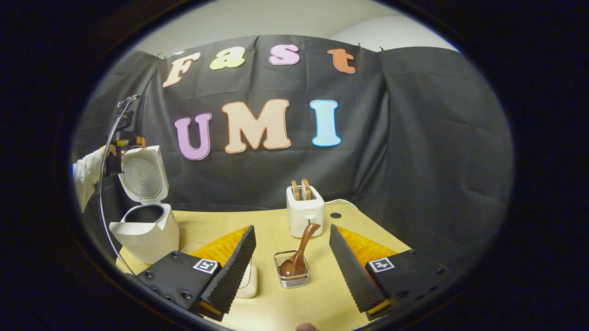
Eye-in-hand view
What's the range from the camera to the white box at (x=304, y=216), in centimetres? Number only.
47.1

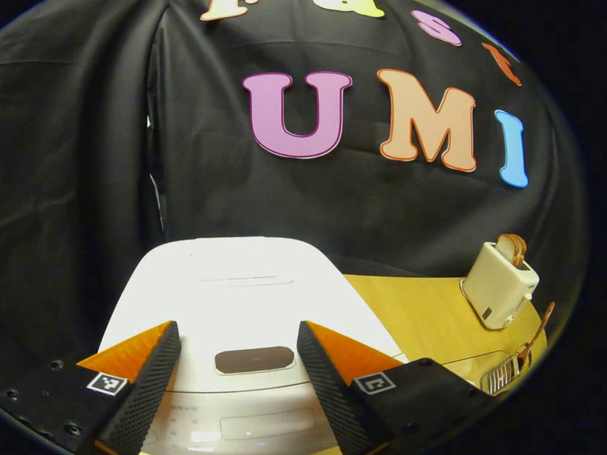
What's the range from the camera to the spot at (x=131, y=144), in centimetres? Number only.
44.0

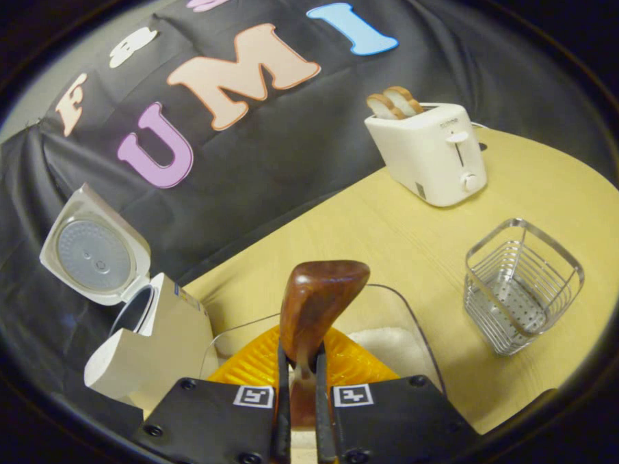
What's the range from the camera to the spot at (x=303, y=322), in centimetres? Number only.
8.2

